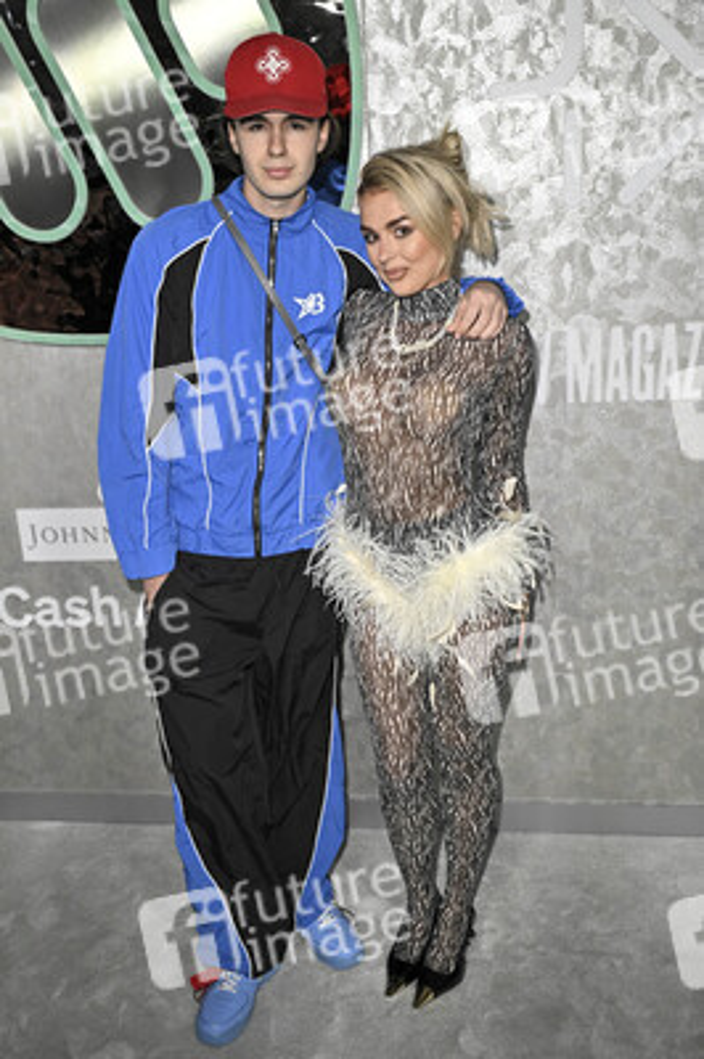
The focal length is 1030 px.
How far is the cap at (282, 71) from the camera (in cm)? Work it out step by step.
Endpoints: (224, 76), (326, 76)
Actual span ≈ 17.6 cm
Apparent span = 326 − 224 = 102 px
Depth = focal length × actual span ÷ apparent span = 1030 × 17.6 ÷ 102 = 177.7 cm
